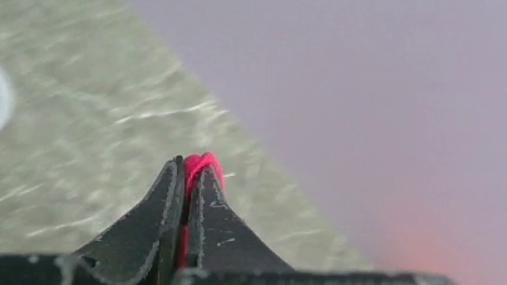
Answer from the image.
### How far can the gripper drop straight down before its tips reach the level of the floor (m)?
0.380 meters

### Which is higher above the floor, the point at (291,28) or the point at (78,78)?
The point at (291,28)

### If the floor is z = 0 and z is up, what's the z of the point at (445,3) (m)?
0.346 meters

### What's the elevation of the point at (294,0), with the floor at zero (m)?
0.203 meters

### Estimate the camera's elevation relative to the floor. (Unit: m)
0.487 meters

